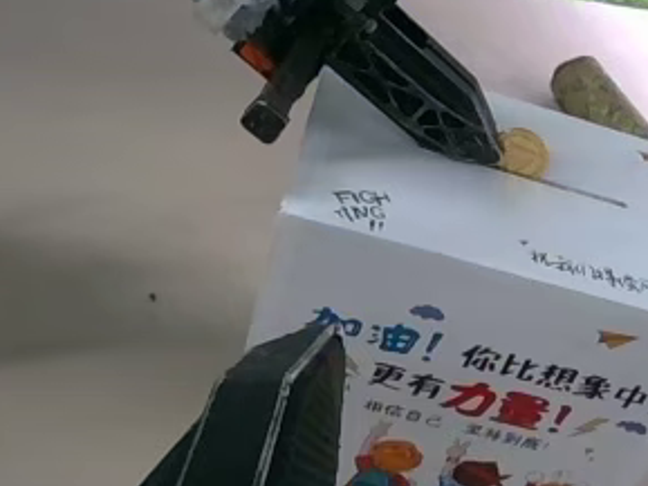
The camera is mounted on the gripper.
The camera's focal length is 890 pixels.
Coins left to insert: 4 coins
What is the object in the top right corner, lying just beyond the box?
It is a greenish-brown, roughly cylindrical object with a blunt end.
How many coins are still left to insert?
There are 4 coins left to insert.
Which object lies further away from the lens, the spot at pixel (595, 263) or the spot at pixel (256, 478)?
The spot at pixel (595, 263).
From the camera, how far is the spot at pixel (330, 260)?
31.1 cm.
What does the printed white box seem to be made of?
Cardboard or stiff paper
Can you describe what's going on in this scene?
A black gripper is holding a round golden coin at a slot in the top of a white box. The box is decorated with colorful Chinese lettering, the word "FIGHTING" and cartoon figures. It sits on a plain, pale surface.
